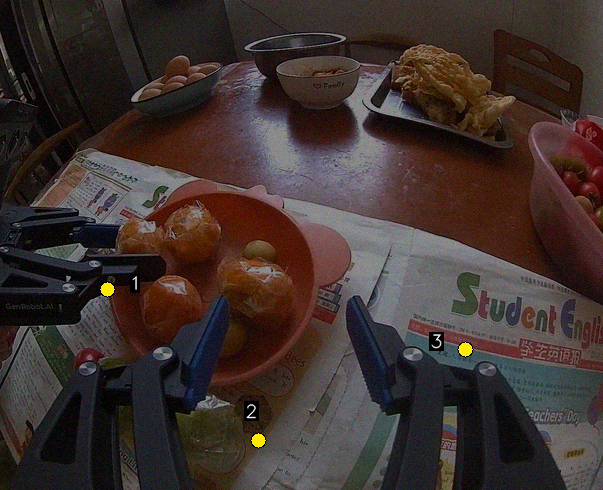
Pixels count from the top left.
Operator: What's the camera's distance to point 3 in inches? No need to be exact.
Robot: 5
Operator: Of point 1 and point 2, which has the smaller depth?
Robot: point 2
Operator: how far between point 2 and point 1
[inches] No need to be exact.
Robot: 7
